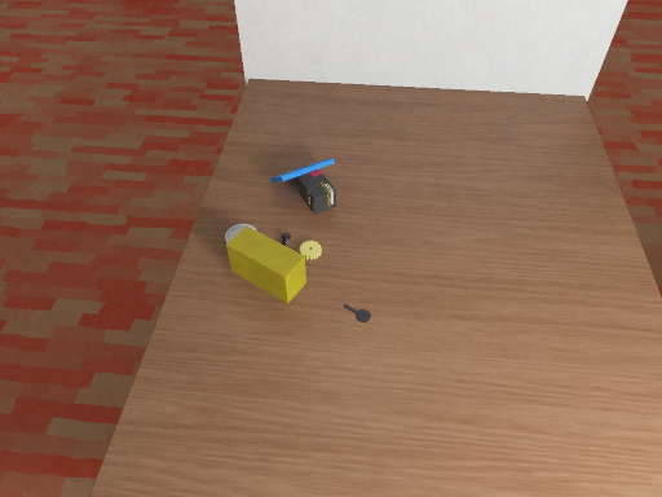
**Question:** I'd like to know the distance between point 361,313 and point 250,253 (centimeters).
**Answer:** 21.0

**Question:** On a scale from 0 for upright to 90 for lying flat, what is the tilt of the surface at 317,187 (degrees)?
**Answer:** 89

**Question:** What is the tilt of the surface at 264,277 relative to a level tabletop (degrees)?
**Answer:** 90

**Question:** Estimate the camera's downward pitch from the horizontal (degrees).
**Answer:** 48

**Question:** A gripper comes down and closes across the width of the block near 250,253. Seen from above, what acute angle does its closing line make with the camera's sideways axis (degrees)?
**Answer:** 55

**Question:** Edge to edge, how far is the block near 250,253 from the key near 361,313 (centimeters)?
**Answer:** 8.0

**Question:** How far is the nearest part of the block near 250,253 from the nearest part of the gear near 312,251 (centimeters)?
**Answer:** 4.3

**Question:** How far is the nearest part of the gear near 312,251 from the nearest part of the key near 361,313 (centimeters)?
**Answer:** 11.4

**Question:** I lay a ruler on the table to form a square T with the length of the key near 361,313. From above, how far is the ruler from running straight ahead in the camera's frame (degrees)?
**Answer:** 35

